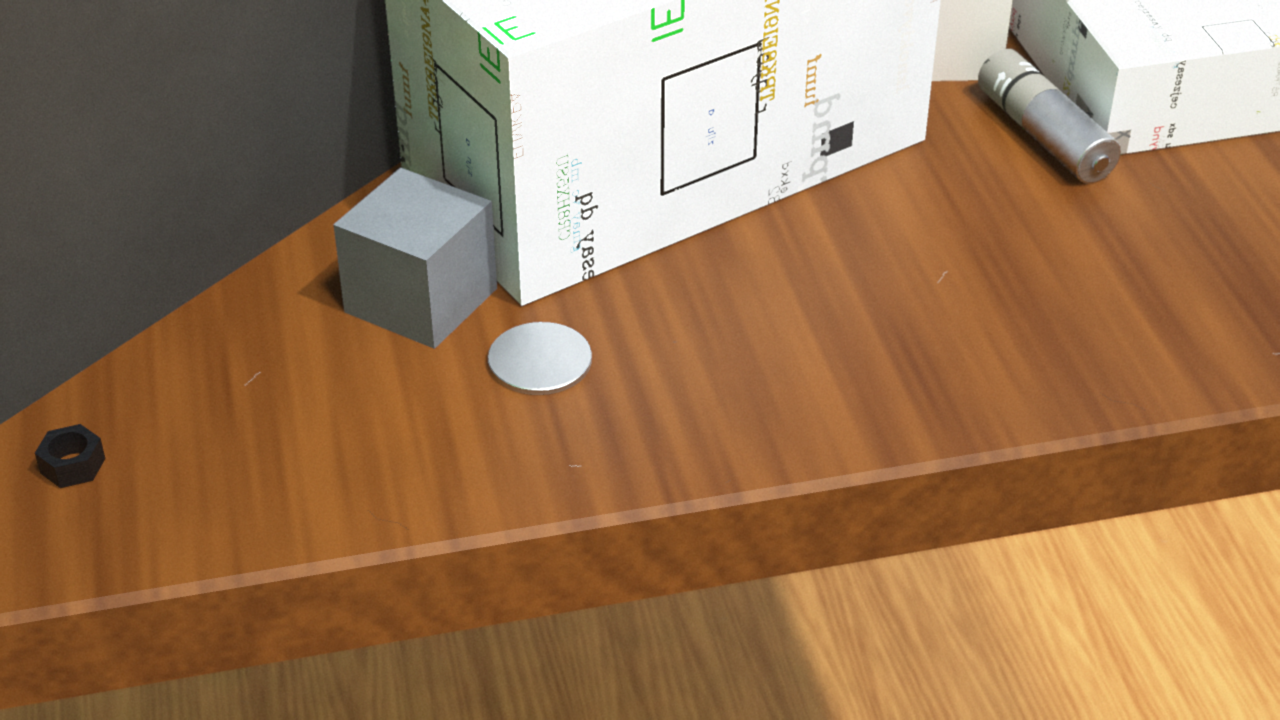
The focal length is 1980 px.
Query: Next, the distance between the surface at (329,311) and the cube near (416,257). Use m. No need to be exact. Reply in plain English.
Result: The straight-line distance between the surface at (329,311) and the cube near (416,257) is 0.04 m.
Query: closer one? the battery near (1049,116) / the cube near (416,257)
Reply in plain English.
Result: Of the cube near (416,257) and the battery near (1049,116), the one nearer the lens is the cube.
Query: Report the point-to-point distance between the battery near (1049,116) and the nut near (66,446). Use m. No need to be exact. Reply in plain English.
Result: Between the battery near (1049,116) and the nut near (66,446), the distance is 0.27 m.
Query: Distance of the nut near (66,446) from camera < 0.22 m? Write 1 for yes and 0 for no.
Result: 0
